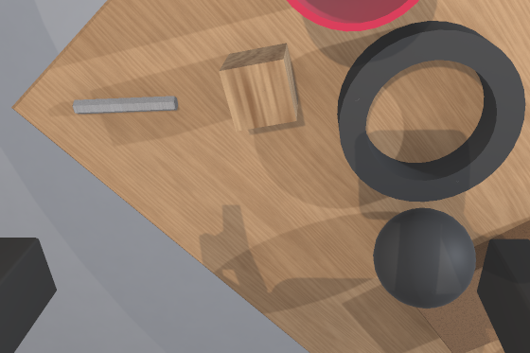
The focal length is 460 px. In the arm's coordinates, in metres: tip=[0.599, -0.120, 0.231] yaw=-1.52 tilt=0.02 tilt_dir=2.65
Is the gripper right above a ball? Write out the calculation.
Ball: pixel (424, 257)
Where the gripper would land: (294, 51)
Offset right in the image: about 0.081 m
Offset up in the image: about -0.107 m
Image right, in the arm's axes = (cos(yaw), sin(yaw)) = (cos(-1.52), sin(-1.52)) = (0.051, -0.999)
Image up, in the arm's axes = (-sin(yaw), cos(yaw)) = (0.999, 0.051)
Move = offset right * image right + offset up * image up = 0.081 * (0.051, -0.999) + (-0.107) * (0.999, 0.051) = (-0.103, -0.086) m
New position = tip + move = (0.599, -0.120) + (-0.103, -0.086) = (0.496, -0.206) m
Length of the move = sqrt((-0.103)^2 + (-0.086)^2) = 0.134 m
Lined up (within 0.02 m)? 0.134 >= 0.02, so no
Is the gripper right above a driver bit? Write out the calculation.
Driver bit: pixel (125, 105)
Where the gripper would land: (294, 51)
Offset right in the image: about -0.104 m
Offset up in the image: about -0.032 m
Image right, in the arm's axes = (cos(yaw), sin(yaw)) = (cos(-1.52), sin(-1.52)) = (0.051, -0.999)
Image up, in the arm's axes = (-sin(yaw), cos(yaw)) = (0.999, 0.051)
Move = offset right * image right + offset up * image up = -0.104 * (0.051, -0.999) + (-0.032) * (0.999, 0.051) = (-0.037, 0.102) m
New position = tip + move = (0.599, -0.120) + (-0.037, 0.102) = (0.562, -0.018) m
Length of the move = sqrt((-0.037)^2 + 0.102^2) = 0.109 m
Lined up (within 0.02 m)? 0.109 >= 0.02, so no
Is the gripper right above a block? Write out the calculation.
Block: pixel (260, 87)
Where the gripper would land: (294, 51)
Offset right in the image: about -0.017 m
Offset up in the image: about -0.010 m
Image right, in the arm's axes = (cos(yaw), sin(yaw)) = (cos(-1.52), sin(-1.52)) = (0.051, -0.999)
Image up, in the arm's axes = (-sin(yaw), cos(yaw)) = (0.999, 0.051)
Move = offset right * image right + offset up * image up = -0.017 * (0.051, -0.999) + (-0.010) * (0.999, 0.051) = (-0.011, 0.016) m
New position = tip + move = (0.599, -0.120) + (-0.011, 0.016) = (0.588, -0.104) m
Length of the move = sqrt((-0.011)^2 + 0.016^2) = 0.019 m
Lined up (within 0.02 m)? 0.019 < 0.02, so yes
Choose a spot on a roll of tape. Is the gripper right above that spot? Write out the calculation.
Roll of tape: pixel (469, 154)
Where the gripper would land: (294, 51)
Offset right in the image: about 0.111 m
Offset up in the image: about -0.060 m
Image right, in the arm's axes = (cos(yaw), sin(yaw)) = (cos(-1.52), sin(-1.52)) = (0.051, -0.999)
Image up, in the arm's axes = (-sin(yaw), cos(yaw)) = (0.999, 0.051)
Move = offset right * image right + offset up * image up = 0.111 * (0.051, -0.999) + (-0.060) * (0.999, 0.051) = (-0.054, -0.114) m
New position = tip + move = (0.599, -0.120) + (-0.054, -0.114) = (0.545, -0.234) m
Length of the move = sqrt((-0.054)^2 + (-0.114)^2) = 0.126 m
Lined up (within 0.02 m)? 0.126 >= 0.02, so no
